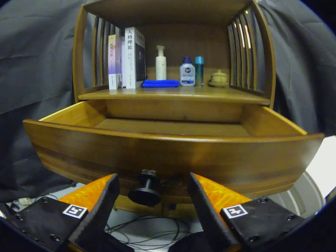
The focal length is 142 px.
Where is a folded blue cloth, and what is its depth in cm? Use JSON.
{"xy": [160, 82], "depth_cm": 49.1}
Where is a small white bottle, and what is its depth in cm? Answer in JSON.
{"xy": [187, 72], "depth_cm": 50.7}
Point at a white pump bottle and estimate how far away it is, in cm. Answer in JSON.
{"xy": [160, 63], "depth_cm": 51.8}
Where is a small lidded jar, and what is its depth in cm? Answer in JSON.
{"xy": [219, 78], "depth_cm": 49.9}
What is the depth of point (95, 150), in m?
0.159
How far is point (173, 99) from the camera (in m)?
0.317
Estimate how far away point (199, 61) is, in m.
0.486
